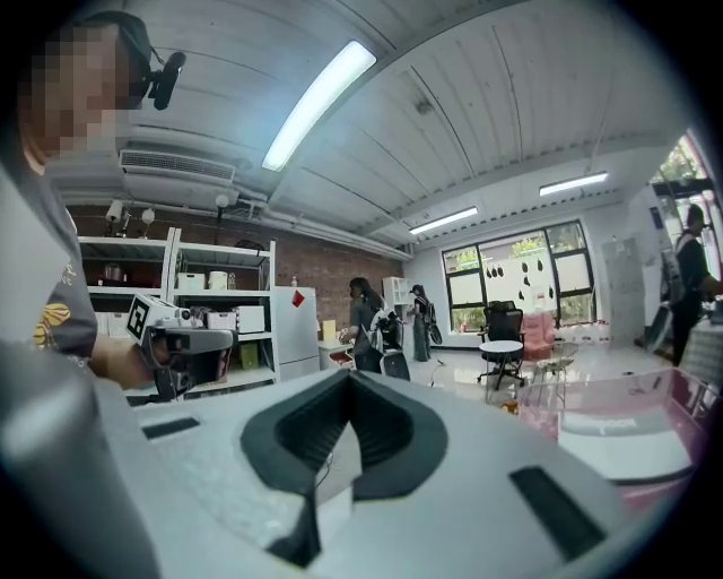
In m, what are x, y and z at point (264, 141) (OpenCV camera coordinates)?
(-0.874, -1.464, 1.267)

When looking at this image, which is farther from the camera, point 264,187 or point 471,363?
point 471,363

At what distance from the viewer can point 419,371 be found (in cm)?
286.8

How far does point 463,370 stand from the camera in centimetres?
252.3

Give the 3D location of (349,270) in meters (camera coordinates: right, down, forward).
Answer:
(-0.074, -0.381, 3.433)

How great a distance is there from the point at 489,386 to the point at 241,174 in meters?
4.209

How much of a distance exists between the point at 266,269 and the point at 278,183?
3.522 feet

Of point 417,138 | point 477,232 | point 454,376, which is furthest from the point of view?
point 477,232

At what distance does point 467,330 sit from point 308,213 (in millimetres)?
4453

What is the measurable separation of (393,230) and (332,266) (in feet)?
5.338

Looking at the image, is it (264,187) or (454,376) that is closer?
(264,187)

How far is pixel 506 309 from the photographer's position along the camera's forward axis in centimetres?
205.7

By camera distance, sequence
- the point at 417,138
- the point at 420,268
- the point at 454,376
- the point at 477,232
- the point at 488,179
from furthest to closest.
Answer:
the point at 420,268, the point at 477,232, the point at 454,376, the point at 488,179, the point at 417,138

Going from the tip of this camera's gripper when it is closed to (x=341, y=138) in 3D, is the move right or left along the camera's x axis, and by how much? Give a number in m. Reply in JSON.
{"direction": "left", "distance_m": 0.108}

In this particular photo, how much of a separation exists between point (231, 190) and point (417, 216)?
3033 millimetres

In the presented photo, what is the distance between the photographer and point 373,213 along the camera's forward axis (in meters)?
2.901

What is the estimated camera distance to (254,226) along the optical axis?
2.236m

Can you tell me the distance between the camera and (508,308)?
203.4 cm

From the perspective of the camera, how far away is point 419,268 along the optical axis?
14.940 ft

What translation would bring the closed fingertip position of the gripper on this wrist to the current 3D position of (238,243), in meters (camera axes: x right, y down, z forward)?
(-1.148, -0.519, 1.410)

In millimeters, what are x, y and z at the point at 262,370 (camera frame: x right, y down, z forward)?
(-992, 885, 1652)

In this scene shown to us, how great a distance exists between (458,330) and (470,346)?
21.45 inches

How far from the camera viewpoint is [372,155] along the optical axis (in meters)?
1.635

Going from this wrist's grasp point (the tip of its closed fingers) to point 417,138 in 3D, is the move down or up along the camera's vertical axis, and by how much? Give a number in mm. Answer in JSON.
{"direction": "up", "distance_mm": 1630}

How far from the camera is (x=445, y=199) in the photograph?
2.224 metres

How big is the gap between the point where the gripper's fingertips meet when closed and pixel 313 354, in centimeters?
209.8

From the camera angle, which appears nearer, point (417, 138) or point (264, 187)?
point (417, 138)
